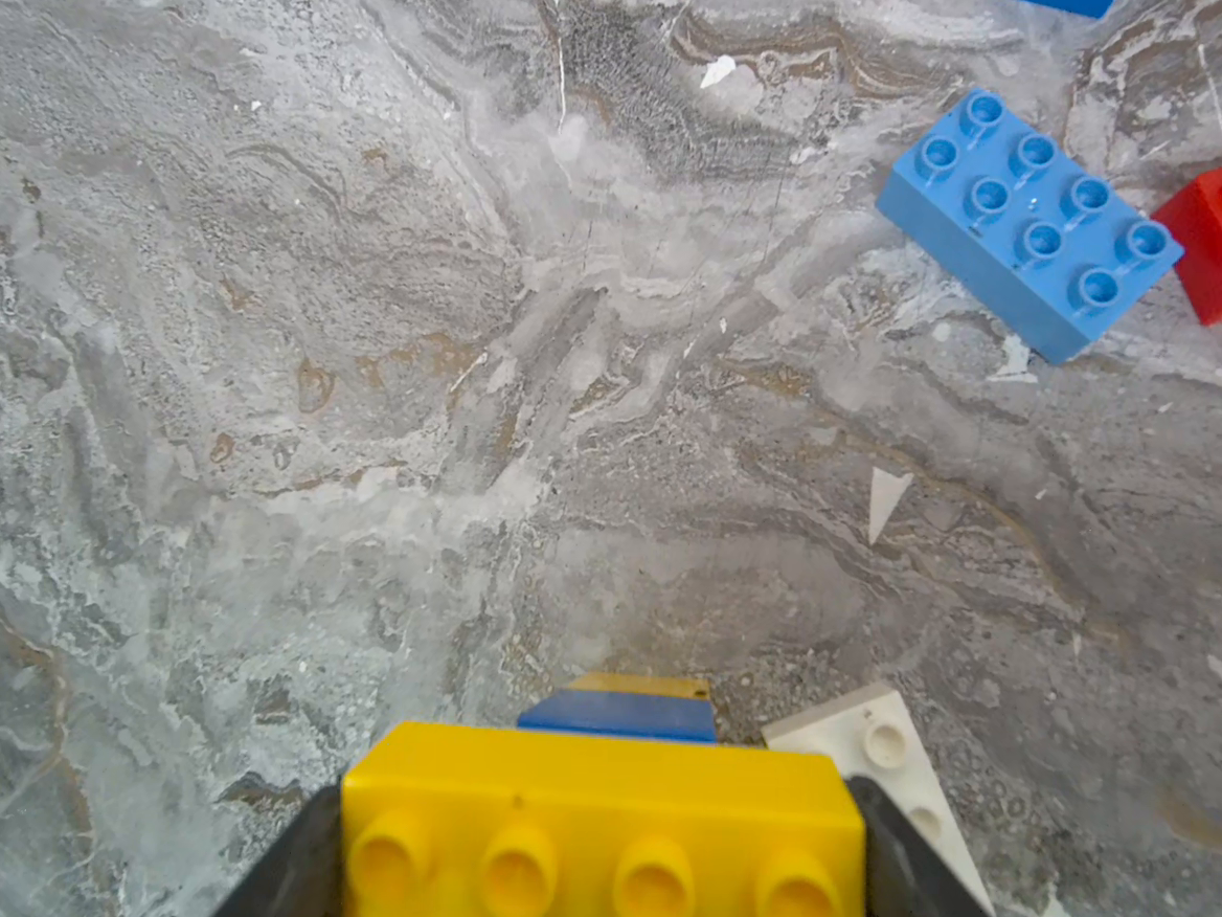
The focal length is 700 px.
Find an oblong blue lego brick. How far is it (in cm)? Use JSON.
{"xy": [1025, 226], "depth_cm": 17.7}
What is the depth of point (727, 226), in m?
0.210
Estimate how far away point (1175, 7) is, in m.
0.204
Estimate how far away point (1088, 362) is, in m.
0.186
